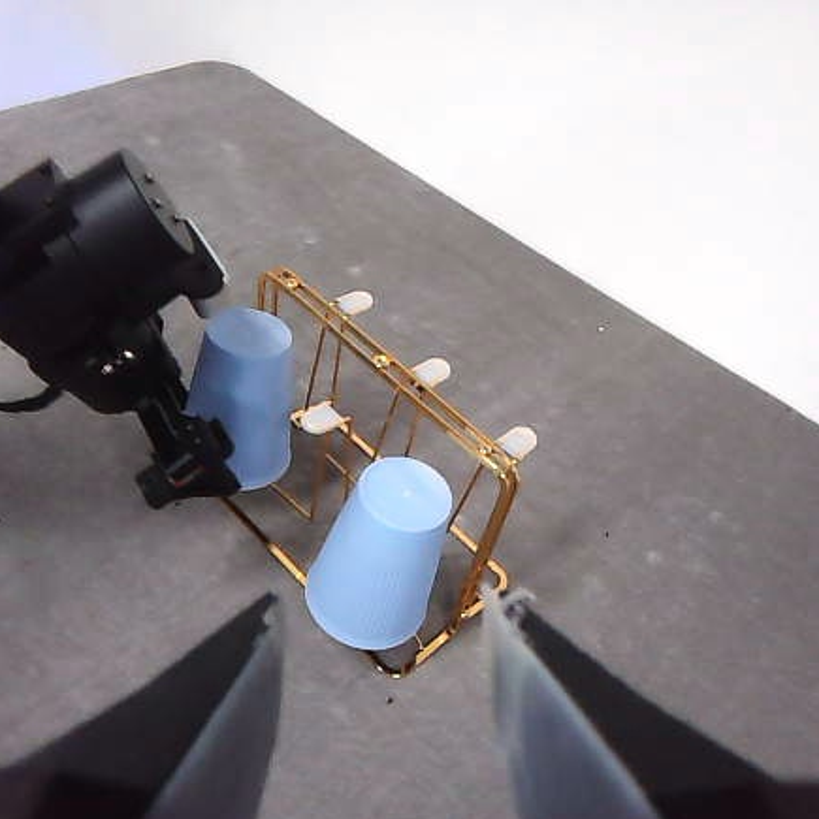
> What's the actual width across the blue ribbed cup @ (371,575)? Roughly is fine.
The breadth of the blue ribbed cup @ (371,575) is about 7 centimetres.
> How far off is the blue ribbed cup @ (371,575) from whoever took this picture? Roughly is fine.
The range from the camera to the blue ribbed cup @ (371,575) is 49 centimetres.
